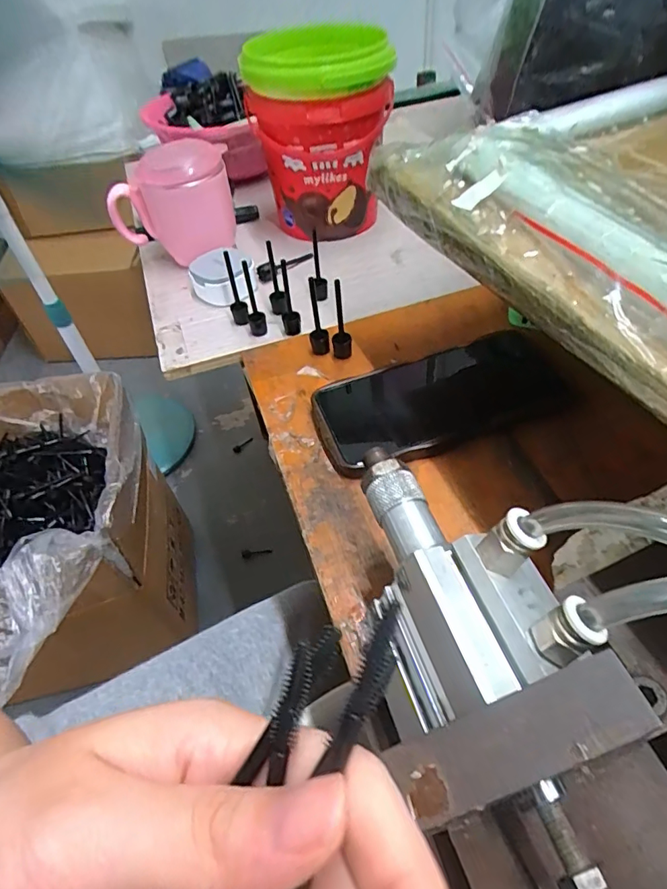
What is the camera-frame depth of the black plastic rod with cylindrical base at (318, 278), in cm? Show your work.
Opposite edges: (314, 229), (322, 301)
Physical size parallel to the image plane ≈ 6.2 cm
Apparent size = sqrt((322 - 314)^2 + (301 - 229)^2) = 72 px
Focal length ≈ 500 px
Depth = focal length * physical size / apparent size = 500 * 6.2 / 72 = 43.1 cm
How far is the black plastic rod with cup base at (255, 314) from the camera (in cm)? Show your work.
Opposite edges: (245, 260), (260, 337)
Physical size parallel to the image plane ≈ 6.3 cm
Apparent size = sqrt((260 - 245)^2 + (337 - 260)^2) = 78 px
Depth = focal length * physical size / apparent size = 500 * 6.3 / 78 = 40.4 cm
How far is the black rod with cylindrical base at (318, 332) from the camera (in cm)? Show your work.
Opposite edges: (309, 277), (322, 356)
Physical size parallel to the image plane ≈ 5.9 cm
Apparent size = sqrt((322 - 309)^2 + (356 - 277)^2) = 80 px
Depth = focal length * physical size / apparent size = 500 * 5.9 / 80 = 36.9 cm
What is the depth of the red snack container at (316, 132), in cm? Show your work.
Opposite edges: (319, 24), (319, 240)
Physical size parallel to the image plane ≈ 21.0 cm
Apparent size = 240 - 24 = 216 px
Depth = focal length * physical size / apparent size = 500 * 21.0 / 216 = 48.6 cm
